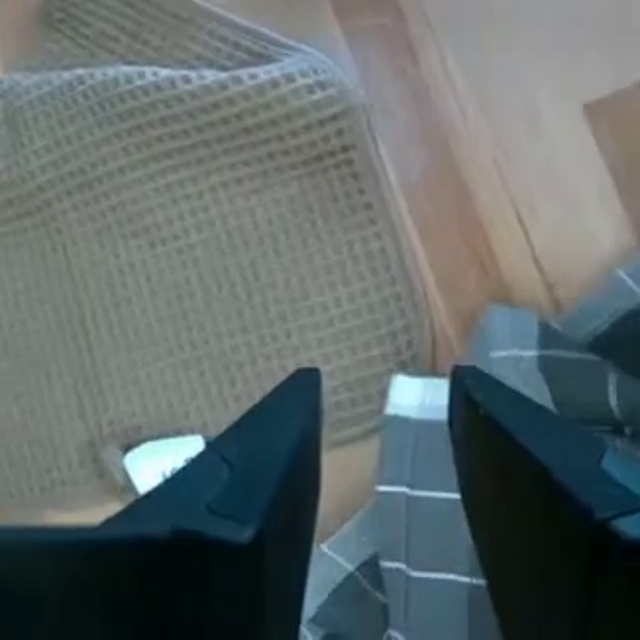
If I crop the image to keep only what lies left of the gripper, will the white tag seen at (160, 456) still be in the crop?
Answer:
yes
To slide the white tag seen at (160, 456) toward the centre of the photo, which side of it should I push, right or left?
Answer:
left
